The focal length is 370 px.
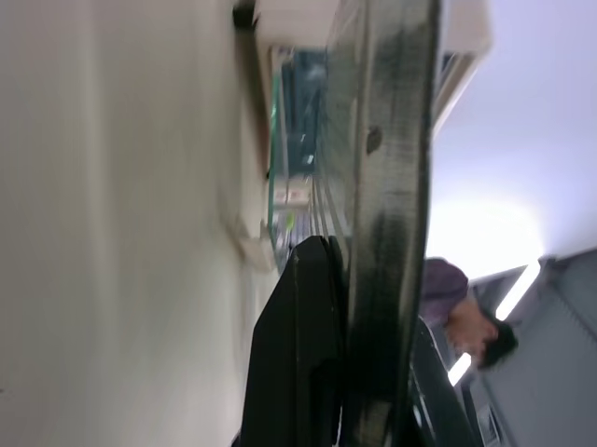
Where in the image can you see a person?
(466, 312)

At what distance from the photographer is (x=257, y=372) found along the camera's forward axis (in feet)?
0.195

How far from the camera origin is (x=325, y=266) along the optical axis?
7.3cm

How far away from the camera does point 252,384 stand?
0.059m

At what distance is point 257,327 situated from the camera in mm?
65

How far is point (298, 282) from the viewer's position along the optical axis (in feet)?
0.230

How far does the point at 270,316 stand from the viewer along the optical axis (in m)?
0.066
